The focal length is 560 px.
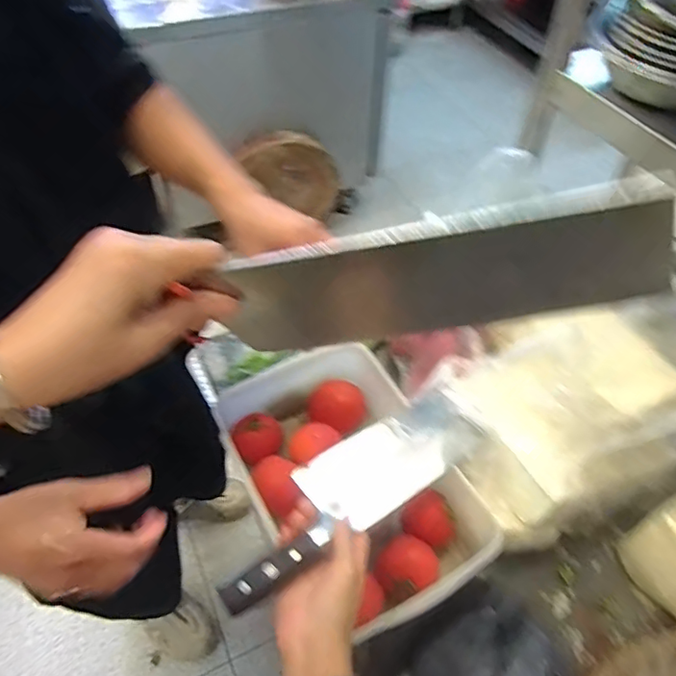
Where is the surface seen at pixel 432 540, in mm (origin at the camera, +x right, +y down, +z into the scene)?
(97, 208, 562)

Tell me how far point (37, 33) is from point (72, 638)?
3.934 ft

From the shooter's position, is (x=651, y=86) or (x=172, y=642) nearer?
(x=651, y=86)

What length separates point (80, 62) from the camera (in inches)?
22.08

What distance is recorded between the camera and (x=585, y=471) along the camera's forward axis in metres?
0.554

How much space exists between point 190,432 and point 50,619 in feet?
2.392

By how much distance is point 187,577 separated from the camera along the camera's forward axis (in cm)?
126.3

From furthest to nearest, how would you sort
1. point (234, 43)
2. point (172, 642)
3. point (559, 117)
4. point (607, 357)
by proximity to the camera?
1. point (234, 43)
2. point (172, 642)
3. point (559, 117)
4. point (607, 357)

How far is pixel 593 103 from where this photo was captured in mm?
678

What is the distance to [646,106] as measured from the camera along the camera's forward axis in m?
0.645

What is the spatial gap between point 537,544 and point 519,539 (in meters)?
0.026

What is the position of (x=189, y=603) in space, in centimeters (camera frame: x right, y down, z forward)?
(-31.6, 57.1, 118.4)

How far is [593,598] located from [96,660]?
1.066 metres

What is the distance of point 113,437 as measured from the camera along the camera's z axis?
29.01 inches

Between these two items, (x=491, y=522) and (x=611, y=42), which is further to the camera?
(x=611, y=42)

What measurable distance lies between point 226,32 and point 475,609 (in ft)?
4.947

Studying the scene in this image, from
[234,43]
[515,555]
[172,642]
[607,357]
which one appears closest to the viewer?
[607,357]

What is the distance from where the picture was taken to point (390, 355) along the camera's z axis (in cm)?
75.3

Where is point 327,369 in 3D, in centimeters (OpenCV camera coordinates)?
(-1.2, 4.0, 67.0)

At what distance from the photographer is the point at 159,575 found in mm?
1139

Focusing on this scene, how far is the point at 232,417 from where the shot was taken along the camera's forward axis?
637 millimetres

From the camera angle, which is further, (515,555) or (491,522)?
(515,555)

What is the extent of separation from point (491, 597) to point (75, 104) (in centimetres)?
65.4
